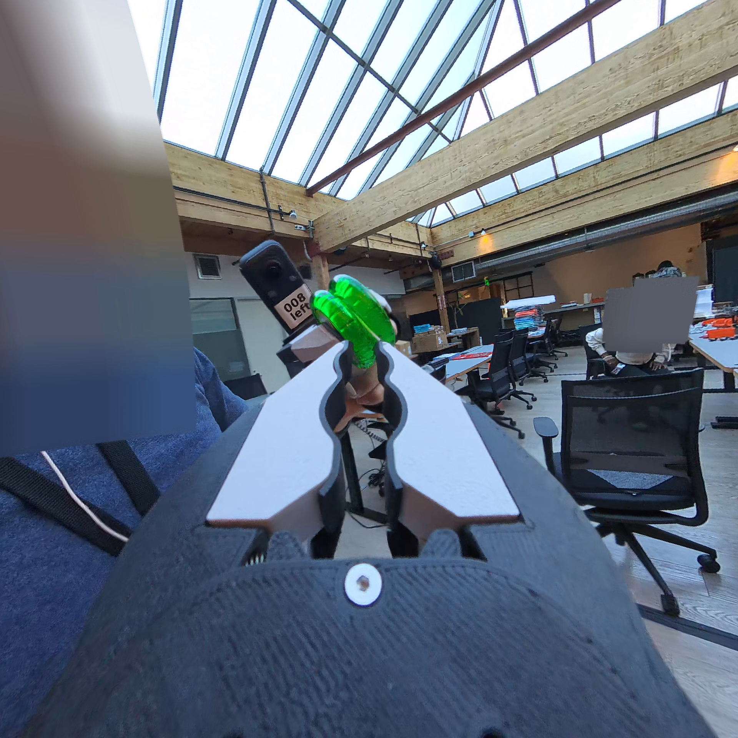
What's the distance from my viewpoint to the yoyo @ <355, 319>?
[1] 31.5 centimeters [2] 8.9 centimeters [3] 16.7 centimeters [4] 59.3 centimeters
3
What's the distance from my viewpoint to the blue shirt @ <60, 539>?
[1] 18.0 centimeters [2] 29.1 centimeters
1
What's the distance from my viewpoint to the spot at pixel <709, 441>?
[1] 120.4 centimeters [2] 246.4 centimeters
2
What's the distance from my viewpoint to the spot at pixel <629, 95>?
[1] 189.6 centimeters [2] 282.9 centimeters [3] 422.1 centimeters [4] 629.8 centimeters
2
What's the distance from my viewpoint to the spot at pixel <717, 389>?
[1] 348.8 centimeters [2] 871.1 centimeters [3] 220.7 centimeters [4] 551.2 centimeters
1
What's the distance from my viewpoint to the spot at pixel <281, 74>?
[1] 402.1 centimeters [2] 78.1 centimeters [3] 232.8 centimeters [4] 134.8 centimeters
1
